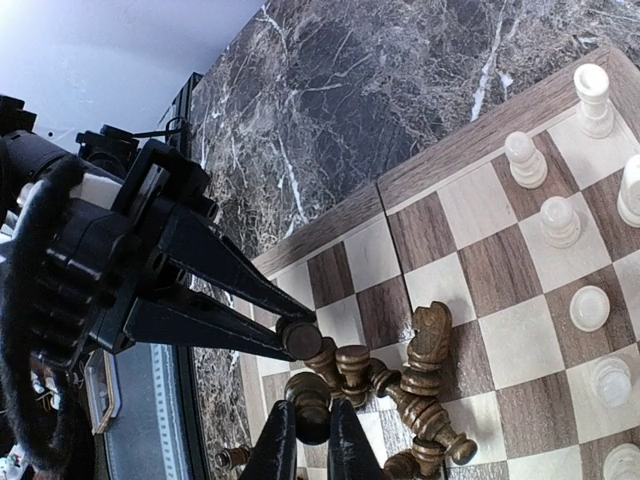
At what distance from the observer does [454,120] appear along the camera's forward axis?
17.7 centimetres

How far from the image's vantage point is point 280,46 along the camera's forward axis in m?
0.34

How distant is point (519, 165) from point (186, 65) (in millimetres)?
579

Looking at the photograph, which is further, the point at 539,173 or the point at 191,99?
the point at 191,99

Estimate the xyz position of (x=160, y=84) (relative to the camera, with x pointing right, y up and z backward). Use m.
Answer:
(-0.277, 0.288, -0.548)

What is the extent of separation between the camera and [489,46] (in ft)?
0.54

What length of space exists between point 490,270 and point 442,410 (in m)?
0.06

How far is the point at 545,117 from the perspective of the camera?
0.12 meters

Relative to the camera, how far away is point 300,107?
28.5cm

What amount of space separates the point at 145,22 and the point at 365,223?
0.51 meters

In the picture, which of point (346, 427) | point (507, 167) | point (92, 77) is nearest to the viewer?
point (346, 427)

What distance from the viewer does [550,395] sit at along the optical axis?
9.8 cm

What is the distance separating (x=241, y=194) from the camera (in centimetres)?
32.5

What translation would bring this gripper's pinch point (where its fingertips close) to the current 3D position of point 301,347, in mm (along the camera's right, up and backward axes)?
(-4, 7, -45)

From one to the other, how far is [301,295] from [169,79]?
1.755 ft

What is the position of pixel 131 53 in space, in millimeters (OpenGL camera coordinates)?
(-305, 318, -470)

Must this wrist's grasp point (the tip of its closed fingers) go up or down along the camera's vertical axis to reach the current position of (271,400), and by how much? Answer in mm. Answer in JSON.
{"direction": "down", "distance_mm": 52}

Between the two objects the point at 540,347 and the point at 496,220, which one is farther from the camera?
the point at 496,220

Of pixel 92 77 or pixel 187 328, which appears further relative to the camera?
pixel 92 77

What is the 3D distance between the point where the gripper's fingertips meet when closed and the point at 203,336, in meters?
0.06

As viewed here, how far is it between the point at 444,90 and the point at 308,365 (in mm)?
173

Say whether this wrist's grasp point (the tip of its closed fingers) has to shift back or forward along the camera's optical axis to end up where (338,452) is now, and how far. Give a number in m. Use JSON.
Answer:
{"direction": "back", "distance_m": 0.028}

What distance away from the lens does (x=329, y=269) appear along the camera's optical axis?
19.1 centimetres

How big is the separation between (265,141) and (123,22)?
37.1 cm

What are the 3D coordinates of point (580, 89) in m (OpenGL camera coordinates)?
(0.091, 0.051, -0.083)

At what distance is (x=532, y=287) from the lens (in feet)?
0.37

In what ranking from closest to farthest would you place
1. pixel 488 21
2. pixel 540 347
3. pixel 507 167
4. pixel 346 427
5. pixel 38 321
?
1. pixel 38 321
2. pixel 346 427
3. pixel 540 347
4. pixel 507 167
5. pixel 488 21
